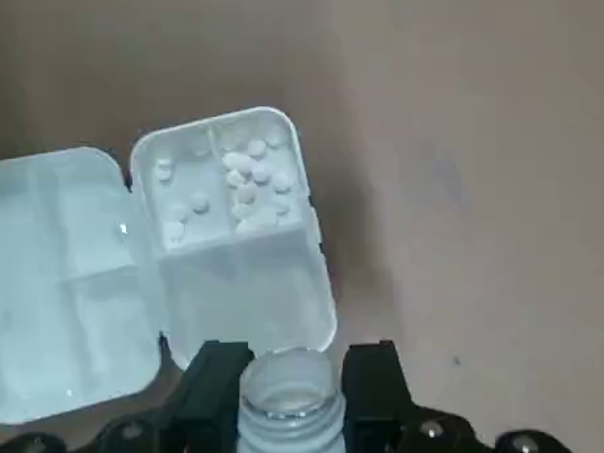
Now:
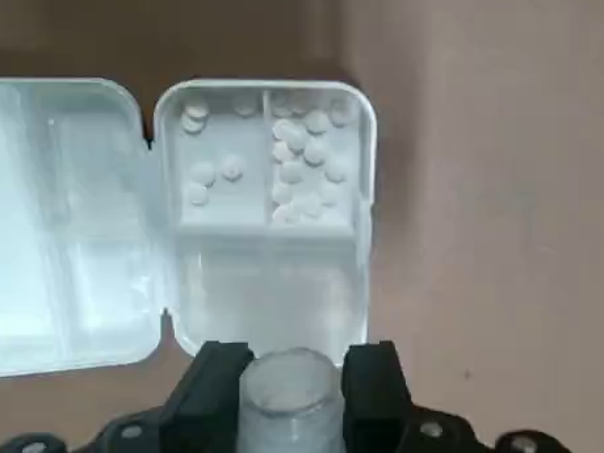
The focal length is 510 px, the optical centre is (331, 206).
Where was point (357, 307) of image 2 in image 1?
[324, 294]
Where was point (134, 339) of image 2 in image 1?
[136, 369]
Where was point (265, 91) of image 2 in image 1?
[210, 128]
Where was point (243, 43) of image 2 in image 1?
[194, 112]
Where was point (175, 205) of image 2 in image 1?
[157, 239]
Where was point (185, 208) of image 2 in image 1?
[167, 243]
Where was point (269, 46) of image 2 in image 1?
[213, 110]
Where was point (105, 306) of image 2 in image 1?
[112, 346]
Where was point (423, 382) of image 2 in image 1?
[418, 380]
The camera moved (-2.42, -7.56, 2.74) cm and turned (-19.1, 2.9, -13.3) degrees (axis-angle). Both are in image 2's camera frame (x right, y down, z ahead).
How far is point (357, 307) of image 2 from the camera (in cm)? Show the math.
In image 1: (324, 294)
Lens distortion: small
Corrected for the turn = (324, 294) rotated by (19.1, -2.9, 13.3) degrees = (298, 117)
Shift in y = 117 - 307 = -190 px
Pixels from centre = 117 - 206 = -89 px
Depth = (focal length * move down - pixels from centre * move ahead) / shift = (510 * (-7.56) - (-89) * 2.74) / (-190) = (-3855.6 - (-243.86)) / (-190) = -3611.74 / (-190) = 19.0 cm
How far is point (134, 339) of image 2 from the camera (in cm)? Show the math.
In image 1: (136, 369)
Lens distortion: small
Corrected for the turn = (136, 369) rotated by (19.1, -2.9, 13.3) degrees = (100, 146)
Shift in y = 146 - 339 = -193 px
Pixels from centre = 146 - 206 = -60 px
Depth = (focal length * move down - pixels from centre * move ahead) / shift = (510 * (-7.56) - (-60) * 2.74) / (-193) = (-3855.6 - (-164.4)) / (-193) = -3691.2 / (-193) = 19.1 cm
